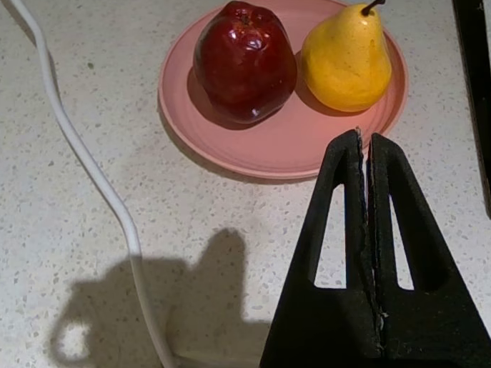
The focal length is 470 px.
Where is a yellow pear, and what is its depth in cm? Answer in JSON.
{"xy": [345, 61], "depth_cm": 31.9}
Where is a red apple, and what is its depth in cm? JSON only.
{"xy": [244, 53], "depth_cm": 28.9}
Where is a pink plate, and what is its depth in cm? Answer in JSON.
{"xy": [272, 150], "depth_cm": 33.4}
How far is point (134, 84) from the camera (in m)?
0.368
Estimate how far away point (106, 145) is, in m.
0.337
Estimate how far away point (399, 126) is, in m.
0.353
